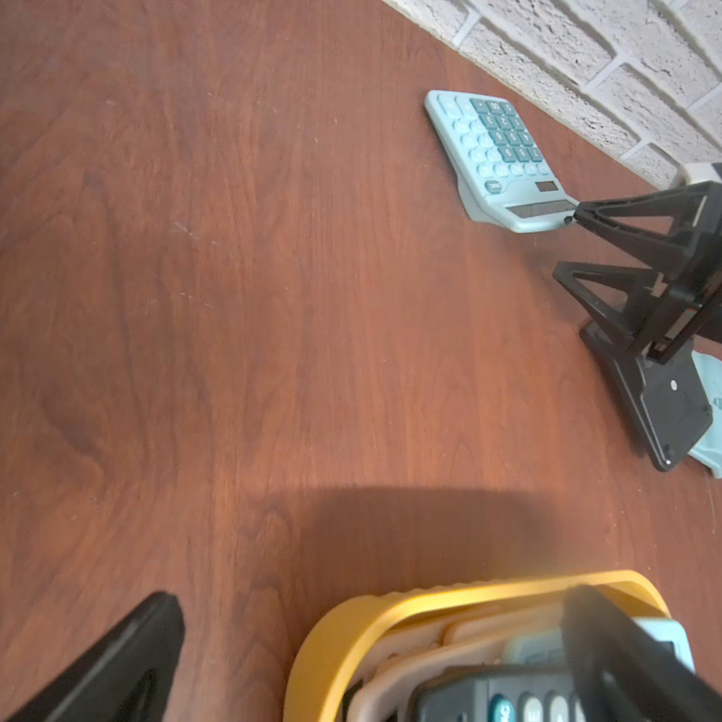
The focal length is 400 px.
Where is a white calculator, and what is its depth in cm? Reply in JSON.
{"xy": [511, 191], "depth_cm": 34.6}
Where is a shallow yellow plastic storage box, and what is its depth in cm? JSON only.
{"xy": [627, 590], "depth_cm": 24.2}
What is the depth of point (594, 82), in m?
0.47
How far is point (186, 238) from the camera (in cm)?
22.1
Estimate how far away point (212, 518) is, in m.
0.20
